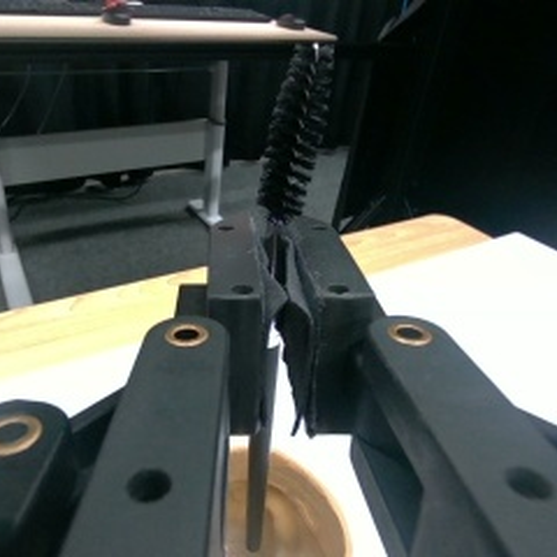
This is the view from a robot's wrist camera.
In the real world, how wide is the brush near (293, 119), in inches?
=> 0.4 in.
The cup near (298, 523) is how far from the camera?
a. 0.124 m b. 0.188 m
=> b. 0.188 m
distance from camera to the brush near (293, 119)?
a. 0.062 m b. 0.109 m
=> b. 0.109 m
